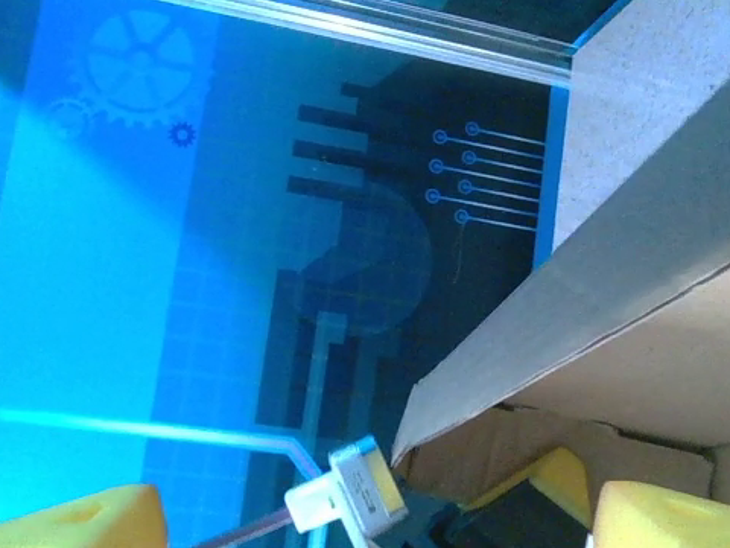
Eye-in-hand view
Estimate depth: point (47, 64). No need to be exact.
About 65 cm.
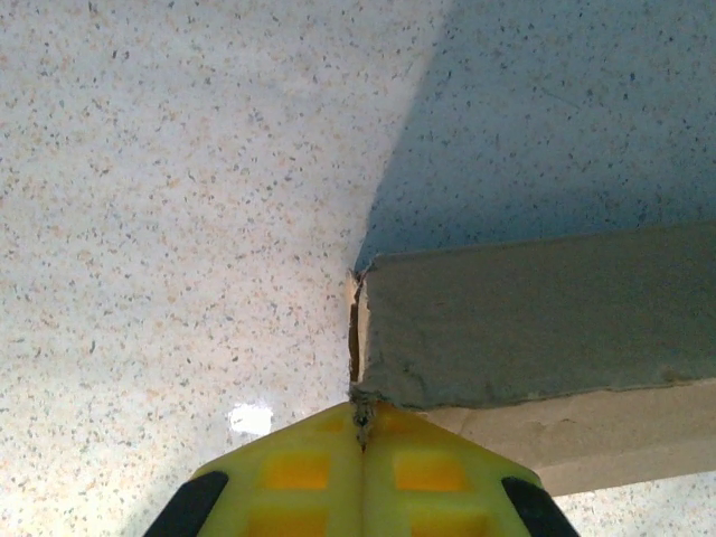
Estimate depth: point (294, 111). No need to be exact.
About 25 cm.
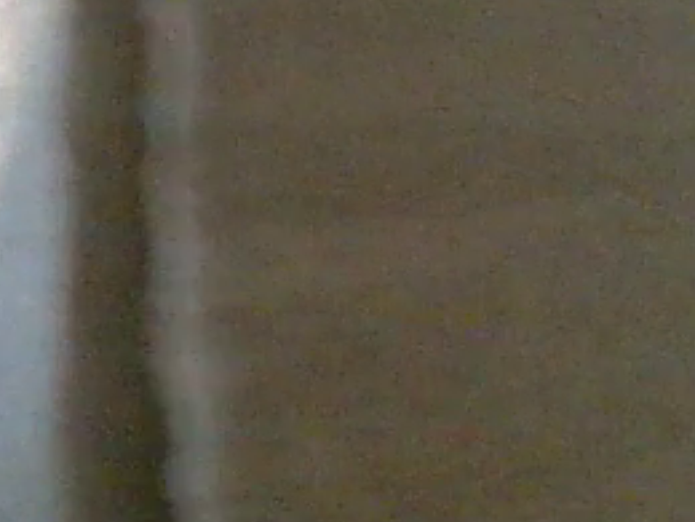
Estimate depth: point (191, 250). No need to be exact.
About 5 cm.
